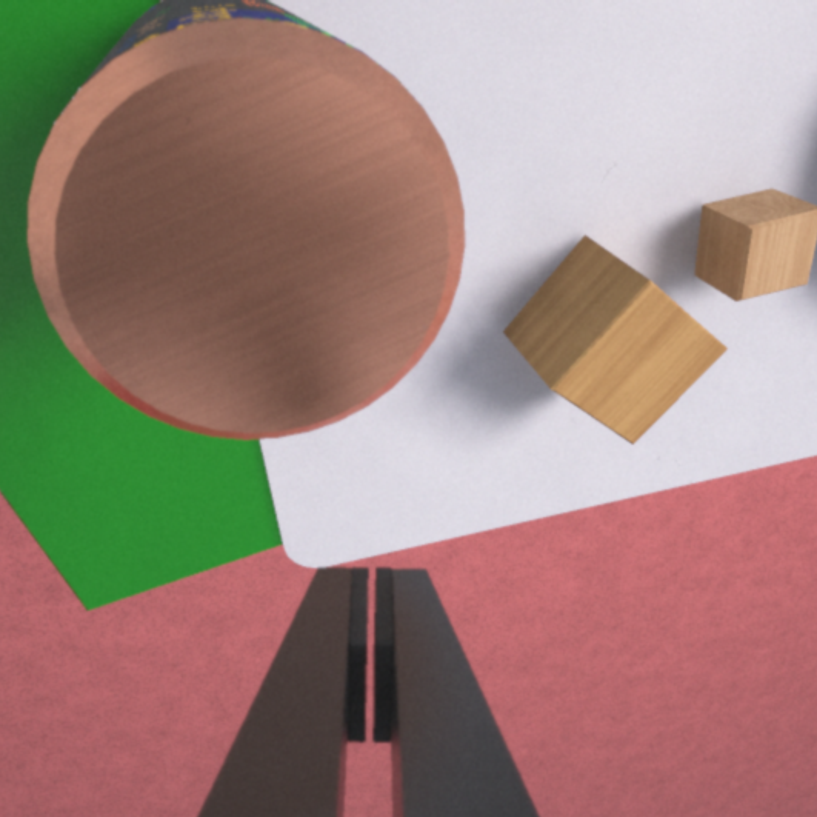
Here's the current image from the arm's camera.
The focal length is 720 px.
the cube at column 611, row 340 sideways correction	3 in to the right
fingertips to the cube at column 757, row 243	8 in
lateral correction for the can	left
